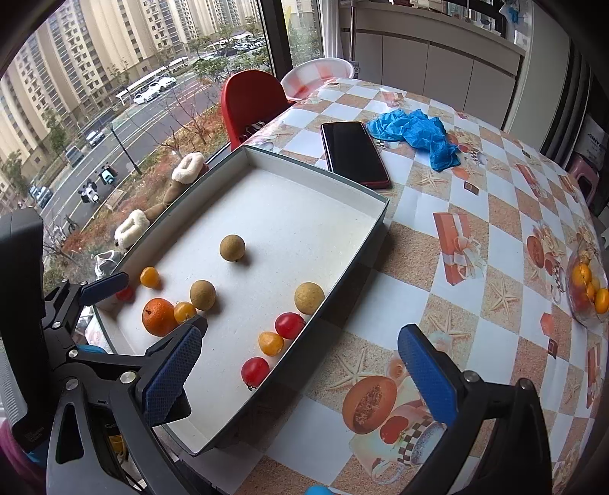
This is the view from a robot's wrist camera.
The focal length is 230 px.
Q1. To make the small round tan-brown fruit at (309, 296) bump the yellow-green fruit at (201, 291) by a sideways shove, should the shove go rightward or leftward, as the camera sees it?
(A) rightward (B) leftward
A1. B

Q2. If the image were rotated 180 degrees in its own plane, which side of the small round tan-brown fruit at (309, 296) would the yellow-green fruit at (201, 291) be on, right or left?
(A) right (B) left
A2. A

